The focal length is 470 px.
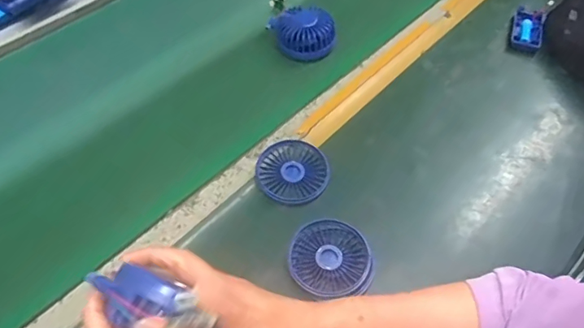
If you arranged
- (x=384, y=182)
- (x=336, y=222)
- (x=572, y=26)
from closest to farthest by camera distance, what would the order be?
(x=336, y=222) → (x=384, y=182) → (x=572, y=26)

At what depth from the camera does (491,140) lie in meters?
0.61

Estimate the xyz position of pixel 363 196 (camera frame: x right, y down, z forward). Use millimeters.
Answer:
(90, 40, 580)

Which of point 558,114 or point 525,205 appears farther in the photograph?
point 558,114

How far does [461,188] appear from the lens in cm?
57.8

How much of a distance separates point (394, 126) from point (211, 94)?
28.4 cm

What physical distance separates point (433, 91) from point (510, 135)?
122 mm

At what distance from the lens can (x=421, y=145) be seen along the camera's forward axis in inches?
24.12

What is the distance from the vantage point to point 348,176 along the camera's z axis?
1.940 ft

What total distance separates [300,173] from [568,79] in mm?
421

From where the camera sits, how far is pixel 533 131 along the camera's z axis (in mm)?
627

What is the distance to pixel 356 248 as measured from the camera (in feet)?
1.68

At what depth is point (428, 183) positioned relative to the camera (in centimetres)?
58.3

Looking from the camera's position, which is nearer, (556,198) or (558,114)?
(556,198)

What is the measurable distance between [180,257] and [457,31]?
22.57 inches

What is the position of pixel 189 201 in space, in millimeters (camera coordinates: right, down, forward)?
(-118, 45, 568)

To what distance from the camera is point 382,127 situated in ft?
2.04

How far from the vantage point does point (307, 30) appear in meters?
0.69

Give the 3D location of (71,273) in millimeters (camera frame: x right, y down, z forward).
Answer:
(-312, 158, 703)

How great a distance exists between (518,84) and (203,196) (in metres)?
0.48

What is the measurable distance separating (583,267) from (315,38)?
18.11 inches

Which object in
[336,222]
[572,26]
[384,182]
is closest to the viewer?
[336,222]
